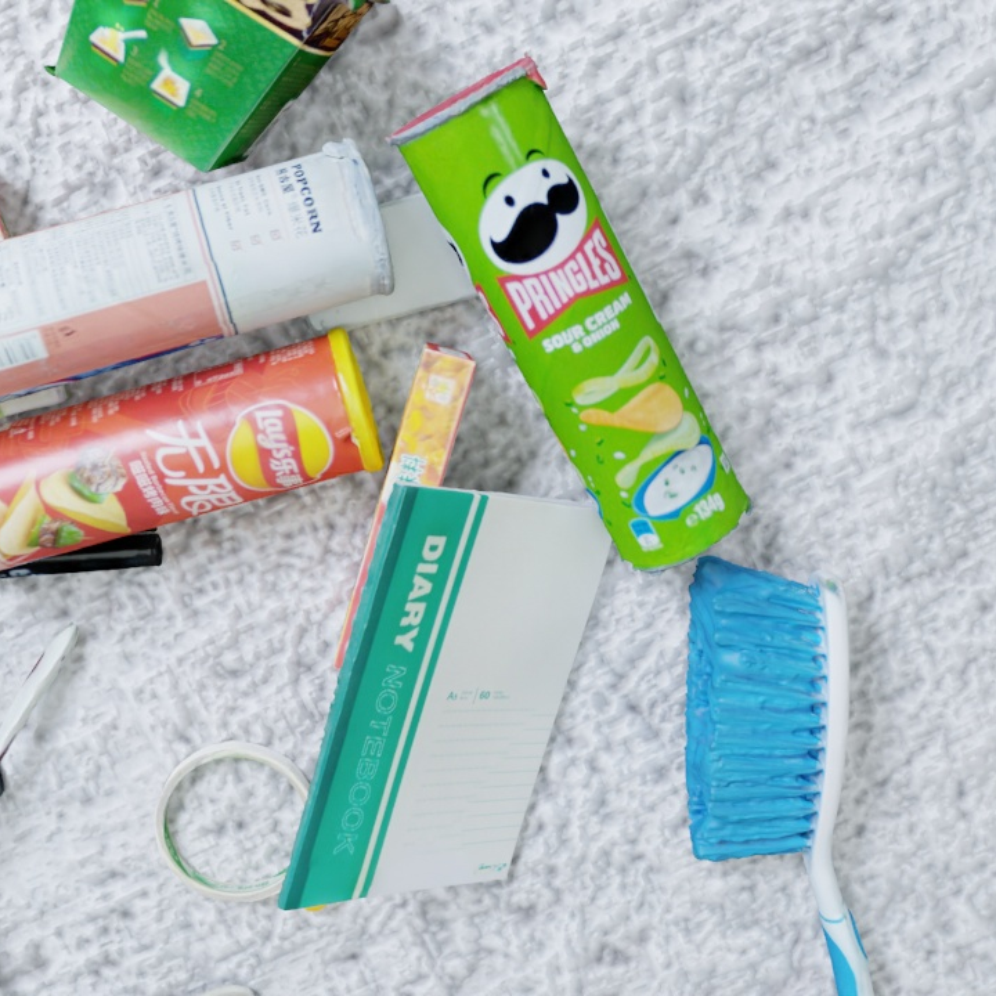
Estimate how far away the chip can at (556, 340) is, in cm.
58.4
